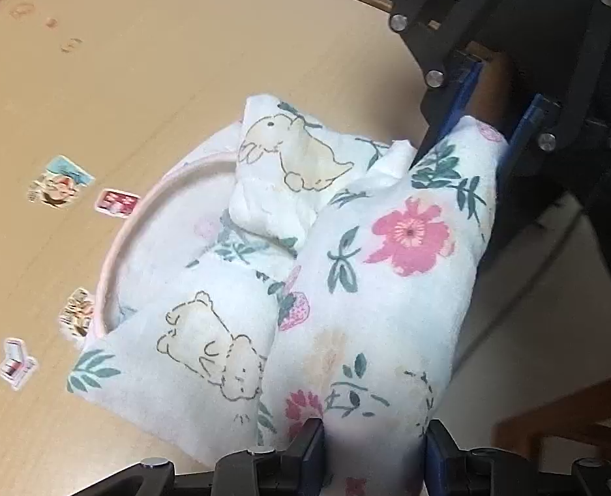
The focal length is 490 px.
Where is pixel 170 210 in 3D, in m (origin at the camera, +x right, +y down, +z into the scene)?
(-0.061, -0.018, 0.214)

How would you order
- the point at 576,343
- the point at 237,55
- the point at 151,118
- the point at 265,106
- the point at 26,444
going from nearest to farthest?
1. the point at 26,444
2. the point at 265,106
3. the point at 151,118
4. the point at 237,55
5. the point at 576,343

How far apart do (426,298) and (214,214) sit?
0.111 metres

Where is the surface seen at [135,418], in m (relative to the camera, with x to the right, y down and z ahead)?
(-0.065, 0.060, 0.167)

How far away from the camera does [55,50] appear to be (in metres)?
0.265

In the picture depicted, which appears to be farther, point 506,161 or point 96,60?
point 96,60

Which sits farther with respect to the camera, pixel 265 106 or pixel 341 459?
pixel 265 106

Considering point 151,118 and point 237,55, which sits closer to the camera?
point 151,118

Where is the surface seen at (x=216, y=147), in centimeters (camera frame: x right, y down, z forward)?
(-4.5, -5.0, 23.8)

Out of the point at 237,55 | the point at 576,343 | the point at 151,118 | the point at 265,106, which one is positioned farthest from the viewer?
the point at 576,343

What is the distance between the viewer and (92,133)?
0.238m

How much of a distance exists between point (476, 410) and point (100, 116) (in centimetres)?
72.7

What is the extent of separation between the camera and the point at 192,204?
0.219 meters

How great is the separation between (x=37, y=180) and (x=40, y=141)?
0.026 metres

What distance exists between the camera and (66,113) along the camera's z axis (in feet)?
0.794

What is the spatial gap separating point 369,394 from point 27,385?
0.141 m

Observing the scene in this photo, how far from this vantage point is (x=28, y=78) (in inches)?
9.86

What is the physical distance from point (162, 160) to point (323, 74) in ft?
0.378

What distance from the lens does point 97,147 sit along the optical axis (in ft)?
0.770

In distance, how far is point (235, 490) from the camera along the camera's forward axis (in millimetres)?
85

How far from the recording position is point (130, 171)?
0.757 ft

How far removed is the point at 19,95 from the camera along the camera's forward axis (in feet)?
0.798
